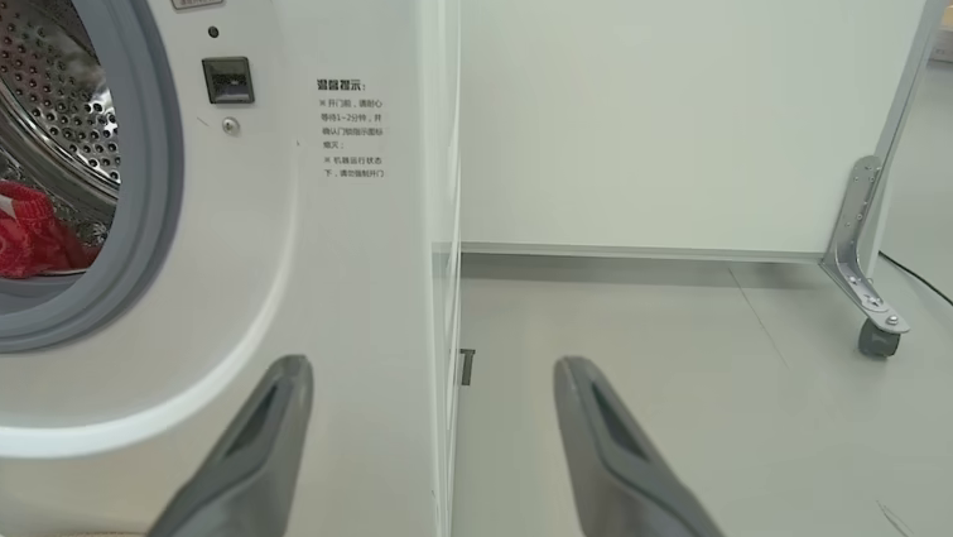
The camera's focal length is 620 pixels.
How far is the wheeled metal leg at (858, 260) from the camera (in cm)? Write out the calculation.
Physical size ≈ 23.5 cm
Opposite edges: (847, 185), (873, 356)
Size in the image = sqrt((873 - 847)^2 + (356 - 185)^2) = 173 px
Depth = focal length * physical size / size in the image = 620 * 23.5 / 173 = 84.2 cm
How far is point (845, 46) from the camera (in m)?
0.734
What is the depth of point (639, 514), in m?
0.073
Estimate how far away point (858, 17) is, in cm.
71.4
